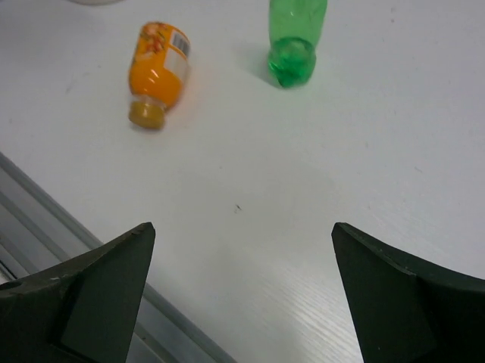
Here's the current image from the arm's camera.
does the gripper need to shift right to line up with the orange bottle near [159, 68]
True or false? false
Compute the distance between the fingertips and the green bottle near [295, 19]. 0.259 m
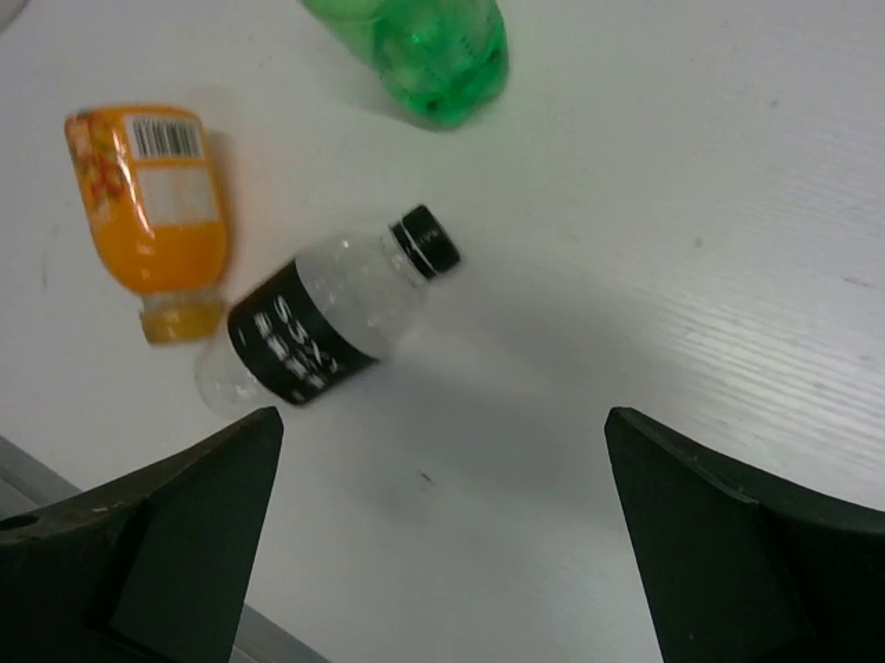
does the gripper need to shift right to line up with the orange bottle near [148, 189]
True or false? false
Compute the distance between the fingertips and the green bottle near [437, 51]. 0.155 m
